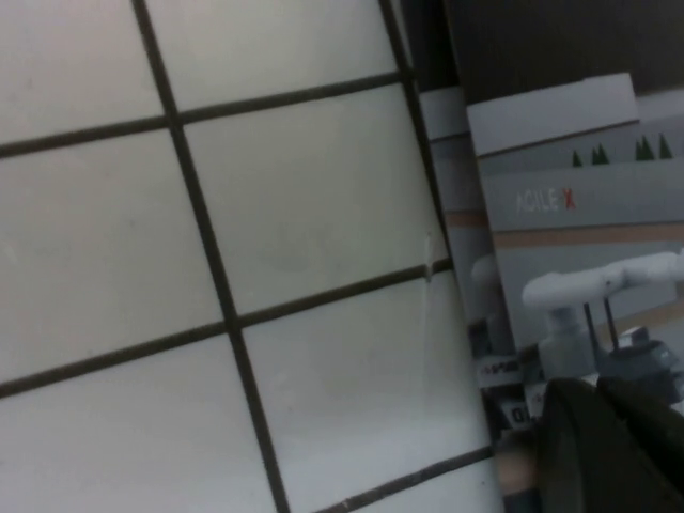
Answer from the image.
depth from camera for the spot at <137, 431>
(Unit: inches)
Approx. 4.7 inches
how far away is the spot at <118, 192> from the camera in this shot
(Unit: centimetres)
Approx. 12.3 centimetres
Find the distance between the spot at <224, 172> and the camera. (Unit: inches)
Approx. 5.1 inches
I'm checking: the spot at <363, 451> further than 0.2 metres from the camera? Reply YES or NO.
NO
